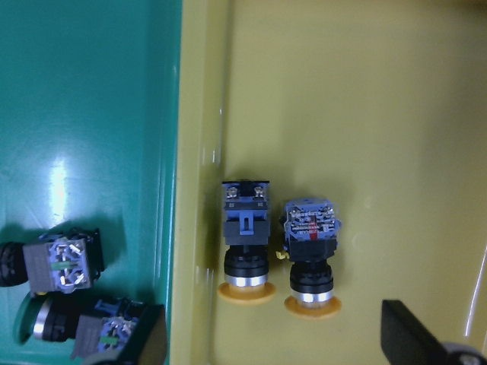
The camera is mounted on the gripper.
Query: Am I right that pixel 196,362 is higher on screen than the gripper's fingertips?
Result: No.
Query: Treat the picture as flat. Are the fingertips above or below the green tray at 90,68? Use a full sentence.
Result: In the picture, the fingertips are below the green tray at 90,68.
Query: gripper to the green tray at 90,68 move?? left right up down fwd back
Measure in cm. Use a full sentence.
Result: The gripper-frame move from the fingertips to the green tray at 90,68 is 11.3 centimeters left, 12.4 centimeters up and 8.3 centimeters forward.
